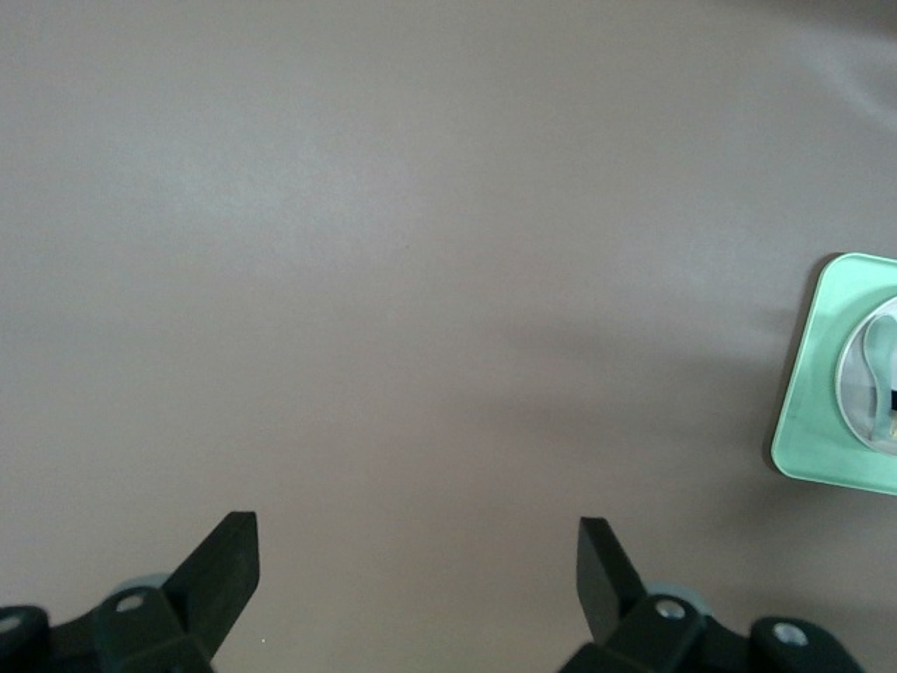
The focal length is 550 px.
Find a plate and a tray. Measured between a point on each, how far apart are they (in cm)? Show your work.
Plate: pixel (858, 366), depth: about 61.2 cm
Tray: pixel (813, 407), depth: about 62.3 cm
Offset across the image: about 6.5 cm
Depth offset = 62.3 - 61.2 = 1.1 cm
Total distance = sqrt(offset across the image^2 + depth offset^2) = sqrt(6.5^2 + 1.1^2) = 6.6 cm
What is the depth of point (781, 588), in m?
0.660
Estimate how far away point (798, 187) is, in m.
0.596
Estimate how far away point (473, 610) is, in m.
0.657
